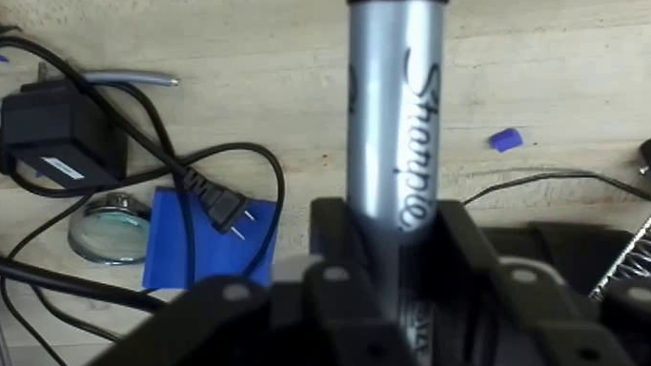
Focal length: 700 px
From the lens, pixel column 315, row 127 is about fifteen inches away.
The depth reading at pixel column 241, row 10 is thirteen inches.
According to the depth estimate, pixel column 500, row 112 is fifteen inches from the camera.
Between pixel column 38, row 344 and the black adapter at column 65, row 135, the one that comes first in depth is the black adapter at column 65, row 135.
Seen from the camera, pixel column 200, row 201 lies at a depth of sixteen inches.
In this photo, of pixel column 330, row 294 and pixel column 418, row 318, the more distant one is pixel column 418, row 318.
